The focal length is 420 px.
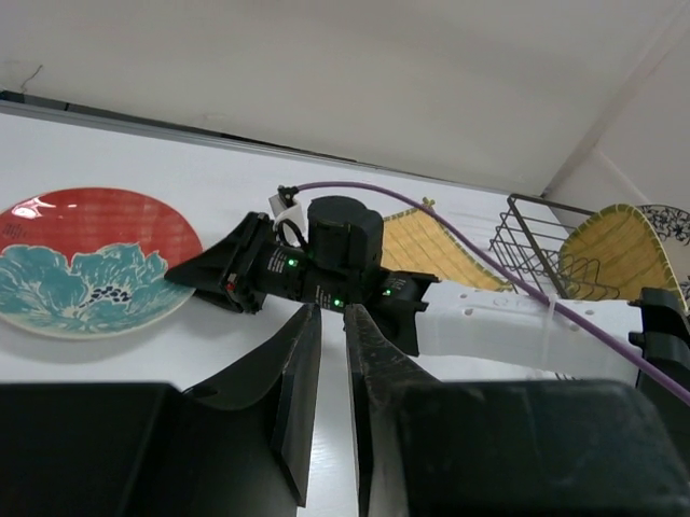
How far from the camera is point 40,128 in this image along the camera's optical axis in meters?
0.567

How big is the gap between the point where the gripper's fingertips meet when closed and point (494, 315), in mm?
237

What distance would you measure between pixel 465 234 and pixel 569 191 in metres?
0.410

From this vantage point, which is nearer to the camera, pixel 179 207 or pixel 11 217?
pixel 11 217

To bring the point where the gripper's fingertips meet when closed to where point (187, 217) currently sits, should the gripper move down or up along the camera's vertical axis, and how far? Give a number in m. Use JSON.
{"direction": "up", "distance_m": 0.079}

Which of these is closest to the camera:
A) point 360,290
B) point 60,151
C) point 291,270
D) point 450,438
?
point 450,438

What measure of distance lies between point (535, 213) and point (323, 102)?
0.528 m

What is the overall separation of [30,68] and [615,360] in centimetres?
76.3

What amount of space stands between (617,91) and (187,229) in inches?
34.40

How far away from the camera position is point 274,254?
0.431 m

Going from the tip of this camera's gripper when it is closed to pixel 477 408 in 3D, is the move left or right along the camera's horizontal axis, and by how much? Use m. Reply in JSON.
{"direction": "right", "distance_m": 0.016}

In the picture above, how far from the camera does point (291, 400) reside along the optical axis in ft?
0.262

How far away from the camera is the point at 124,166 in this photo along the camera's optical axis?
0.577m

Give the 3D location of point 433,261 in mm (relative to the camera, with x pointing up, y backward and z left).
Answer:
(6, -675, -137)

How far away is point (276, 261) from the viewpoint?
0.428 metres

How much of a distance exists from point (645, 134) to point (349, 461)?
0.860 meters

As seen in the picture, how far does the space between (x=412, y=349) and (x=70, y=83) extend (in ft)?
1.988

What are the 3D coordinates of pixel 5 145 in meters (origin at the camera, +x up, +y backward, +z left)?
(0.150, -0.527, 0.432)

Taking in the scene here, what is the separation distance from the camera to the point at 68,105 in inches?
24.28

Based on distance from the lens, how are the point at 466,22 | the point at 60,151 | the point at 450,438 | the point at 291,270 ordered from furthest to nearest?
the point at 466,22
the point at 60,151
the point at 291,270
the point at 450,438

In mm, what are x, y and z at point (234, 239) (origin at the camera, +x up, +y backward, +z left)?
(26, -445, 120)

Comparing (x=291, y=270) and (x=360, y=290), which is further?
(x=291, y=270)

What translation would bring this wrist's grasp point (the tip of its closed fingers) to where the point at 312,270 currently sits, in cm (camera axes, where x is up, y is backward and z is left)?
(1.0, -26.6, 2.9)

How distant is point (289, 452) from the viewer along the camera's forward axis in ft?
0.259

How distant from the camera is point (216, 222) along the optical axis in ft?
1.865

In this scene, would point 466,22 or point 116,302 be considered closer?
point 116,302

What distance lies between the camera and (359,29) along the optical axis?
0.639m
